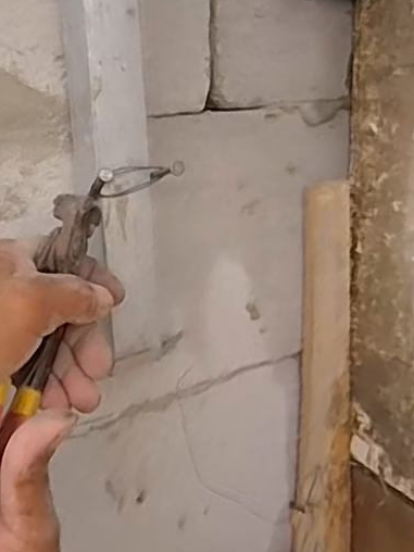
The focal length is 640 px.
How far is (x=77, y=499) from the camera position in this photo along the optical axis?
18.16 inches

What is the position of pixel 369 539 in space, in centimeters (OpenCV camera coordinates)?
(14.6, 23.4, 61.2)

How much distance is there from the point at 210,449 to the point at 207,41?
1.012 ft

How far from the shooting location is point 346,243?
511 mm

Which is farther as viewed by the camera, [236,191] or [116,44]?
[236,191]

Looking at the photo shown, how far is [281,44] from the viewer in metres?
0.45

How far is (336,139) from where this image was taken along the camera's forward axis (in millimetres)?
498

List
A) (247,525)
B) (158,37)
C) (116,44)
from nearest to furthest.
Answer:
(116,44) → (158,37) → (247,525)

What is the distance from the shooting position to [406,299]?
496 mm

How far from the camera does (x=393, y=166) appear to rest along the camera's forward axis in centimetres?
47.6

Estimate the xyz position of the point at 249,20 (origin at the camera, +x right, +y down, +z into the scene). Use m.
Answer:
(0.029, -0.176, 0.428)

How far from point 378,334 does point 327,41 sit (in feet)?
0.77

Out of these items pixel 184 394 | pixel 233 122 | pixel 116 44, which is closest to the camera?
pixel 116 44

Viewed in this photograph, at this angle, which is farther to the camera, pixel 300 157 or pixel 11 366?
pixel 300 157

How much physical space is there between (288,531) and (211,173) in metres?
0.34

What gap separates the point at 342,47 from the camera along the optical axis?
47.7 centimetres

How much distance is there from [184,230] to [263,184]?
7.2 cm

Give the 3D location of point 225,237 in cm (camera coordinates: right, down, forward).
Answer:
(1.3, -2.9, 46.8)

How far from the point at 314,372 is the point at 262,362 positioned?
1.89 inches

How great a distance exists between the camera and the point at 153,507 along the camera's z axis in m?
0.50

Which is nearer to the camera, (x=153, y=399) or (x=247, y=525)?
(x=153, y=399)

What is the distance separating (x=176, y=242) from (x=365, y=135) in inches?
6.78

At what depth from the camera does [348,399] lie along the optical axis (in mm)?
568
